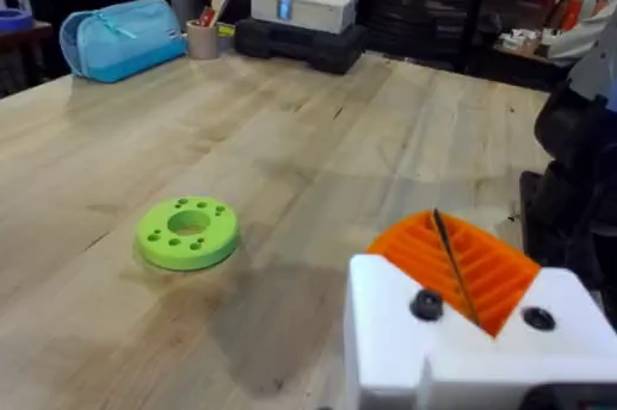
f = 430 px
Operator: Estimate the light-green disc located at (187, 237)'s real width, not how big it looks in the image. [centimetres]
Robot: 8.8 centimetres
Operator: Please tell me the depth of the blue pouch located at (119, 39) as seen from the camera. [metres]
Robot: 0.687 metres
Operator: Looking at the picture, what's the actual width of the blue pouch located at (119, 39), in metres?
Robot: 0.116 metres
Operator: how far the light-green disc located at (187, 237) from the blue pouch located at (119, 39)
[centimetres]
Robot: 46.5 centimetres
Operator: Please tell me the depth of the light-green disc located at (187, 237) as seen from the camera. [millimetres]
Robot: 386 millimetres
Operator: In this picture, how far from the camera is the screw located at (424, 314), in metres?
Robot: 0.112 metres
